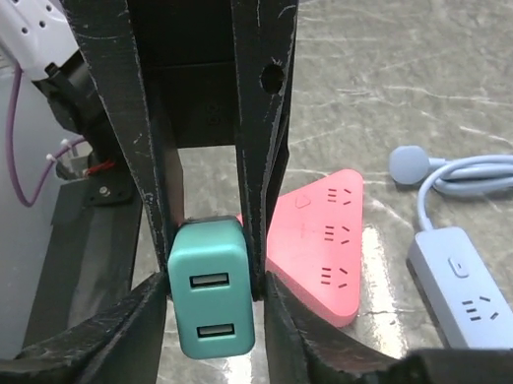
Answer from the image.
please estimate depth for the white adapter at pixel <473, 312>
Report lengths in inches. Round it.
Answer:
11 inches
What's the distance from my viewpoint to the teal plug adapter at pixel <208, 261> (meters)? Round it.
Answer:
0.12 meters
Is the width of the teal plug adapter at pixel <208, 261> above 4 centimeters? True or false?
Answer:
false
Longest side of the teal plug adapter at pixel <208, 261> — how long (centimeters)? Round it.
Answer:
5 centimeters
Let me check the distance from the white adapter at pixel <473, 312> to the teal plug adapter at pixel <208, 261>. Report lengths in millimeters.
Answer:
256 millimeters
